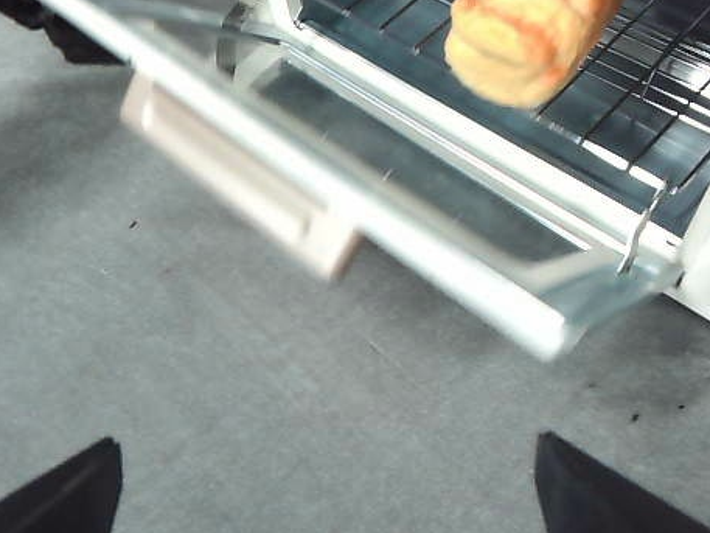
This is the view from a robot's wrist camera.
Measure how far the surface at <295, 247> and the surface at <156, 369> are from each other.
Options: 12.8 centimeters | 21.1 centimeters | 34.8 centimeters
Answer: 12.8 centimeters
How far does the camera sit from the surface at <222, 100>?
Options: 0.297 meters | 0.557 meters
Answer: 0.297 meters
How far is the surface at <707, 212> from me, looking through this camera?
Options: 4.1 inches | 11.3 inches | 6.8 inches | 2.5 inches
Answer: 11.3 inches
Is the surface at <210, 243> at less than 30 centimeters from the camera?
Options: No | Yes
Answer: No
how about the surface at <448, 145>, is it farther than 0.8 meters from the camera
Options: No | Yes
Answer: No
